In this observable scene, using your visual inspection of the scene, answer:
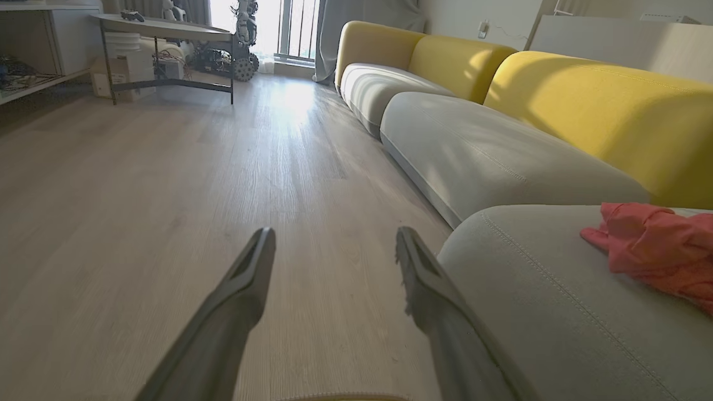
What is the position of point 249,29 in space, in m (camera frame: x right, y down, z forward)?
(-1.047, -1.671, 2.907)

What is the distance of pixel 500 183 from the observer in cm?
89.8

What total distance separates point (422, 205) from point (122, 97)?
1.918m

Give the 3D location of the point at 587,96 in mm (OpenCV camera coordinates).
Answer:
(914, -414, 1224)

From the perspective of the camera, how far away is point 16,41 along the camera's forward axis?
133.6 cm

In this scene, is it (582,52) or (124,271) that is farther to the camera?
(582,52)

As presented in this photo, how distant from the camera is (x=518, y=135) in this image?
1110 mm

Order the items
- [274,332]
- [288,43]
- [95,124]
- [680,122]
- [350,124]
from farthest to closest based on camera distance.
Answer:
[288,43] > [350,124] > [95,124] > [680,122] > [274,332]

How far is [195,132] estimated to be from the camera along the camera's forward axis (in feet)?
5.193

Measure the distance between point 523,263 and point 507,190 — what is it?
424mm

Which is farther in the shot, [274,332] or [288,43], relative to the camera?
[288,43]

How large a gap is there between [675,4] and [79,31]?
3.081 metres

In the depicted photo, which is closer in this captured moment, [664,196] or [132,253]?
[132,253]

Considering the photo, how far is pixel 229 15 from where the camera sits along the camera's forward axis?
3.090 metres

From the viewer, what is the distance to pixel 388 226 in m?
1.105

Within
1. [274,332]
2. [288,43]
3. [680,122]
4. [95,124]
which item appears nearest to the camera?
[274,332]

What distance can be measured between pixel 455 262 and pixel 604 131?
958 millimetres

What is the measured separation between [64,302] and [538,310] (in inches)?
36.16

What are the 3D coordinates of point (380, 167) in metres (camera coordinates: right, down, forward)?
(0.121, -0.168, 1.575)

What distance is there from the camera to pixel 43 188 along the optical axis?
3.097 ft

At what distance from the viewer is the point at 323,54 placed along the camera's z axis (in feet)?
11.233

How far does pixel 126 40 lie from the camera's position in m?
1.680

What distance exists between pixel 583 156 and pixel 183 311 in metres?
1.295
